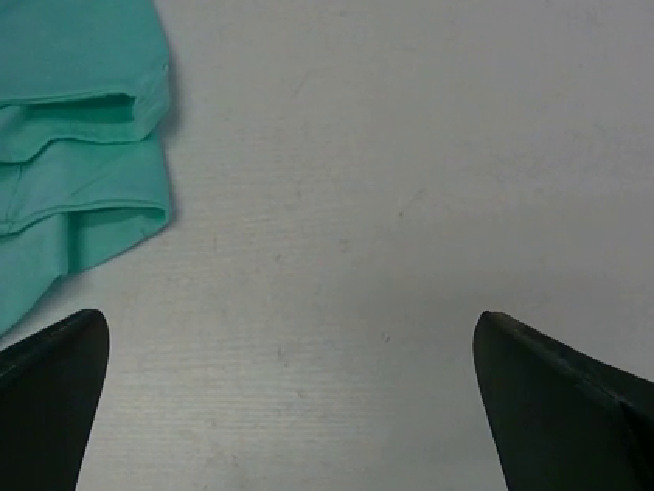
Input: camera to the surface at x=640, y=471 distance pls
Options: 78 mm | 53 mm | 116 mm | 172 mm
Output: 78 mm
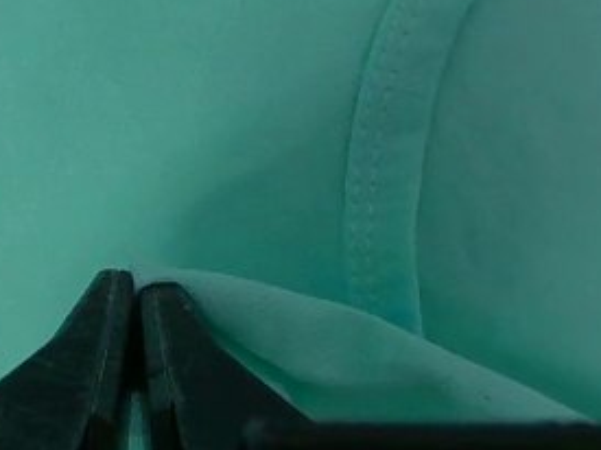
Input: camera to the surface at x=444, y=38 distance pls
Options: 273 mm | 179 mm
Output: 179 mm
